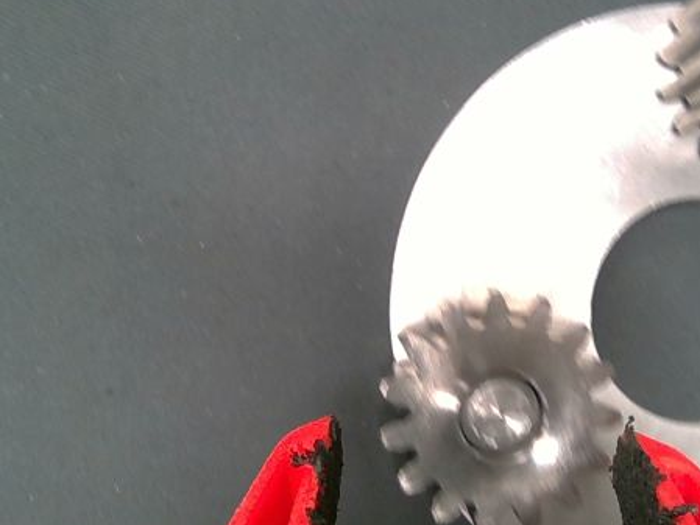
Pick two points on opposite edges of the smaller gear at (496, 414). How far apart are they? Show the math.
True size ≈ 3.8 cm
Endpoints: (469, 302), (523, 524)
Apparent size = √((523 - 469)² + (524 - 302)²) = 228 px
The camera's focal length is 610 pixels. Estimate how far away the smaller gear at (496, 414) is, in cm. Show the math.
Depth = focal length × true size / apparent size = 610 × 3.8 / 228 = 10.2 cm
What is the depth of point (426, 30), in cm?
13.9
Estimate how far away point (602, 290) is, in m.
0.141
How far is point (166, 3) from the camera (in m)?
0.134
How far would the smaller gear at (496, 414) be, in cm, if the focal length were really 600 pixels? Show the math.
Depth = focal length × true size / apparent size = 600 × 3.8 / 228 = 10.0 cm
